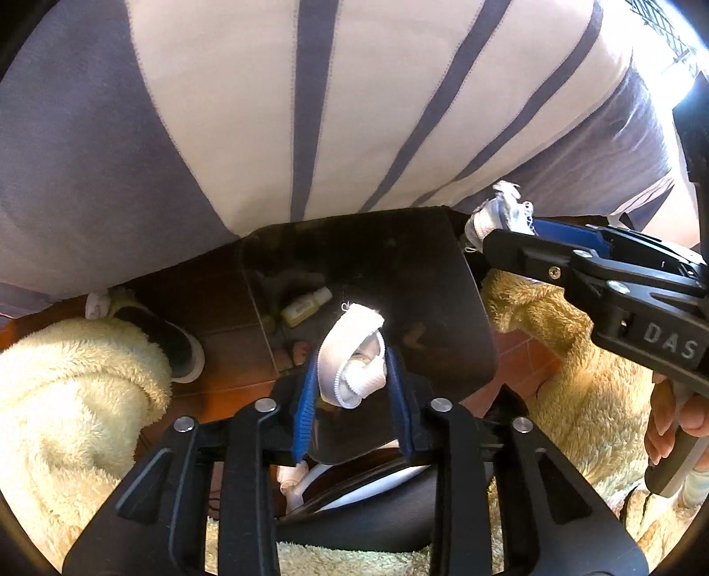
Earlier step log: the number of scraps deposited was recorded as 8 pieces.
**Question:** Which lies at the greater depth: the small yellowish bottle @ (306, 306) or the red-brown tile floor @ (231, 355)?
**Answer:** The red-brown tile floor

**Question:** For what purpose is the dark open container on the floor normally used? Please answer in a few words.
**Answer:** Holding discarded items

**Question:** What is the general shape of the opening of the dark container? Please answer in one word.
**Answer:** Rectangular

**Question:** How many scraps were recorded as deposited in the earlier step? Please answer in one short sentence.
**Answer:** The earlier step recorded 8 pieces deposited.

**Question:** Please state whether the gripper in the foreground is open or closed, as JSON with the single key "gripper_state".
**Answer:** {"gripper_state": "closed"}

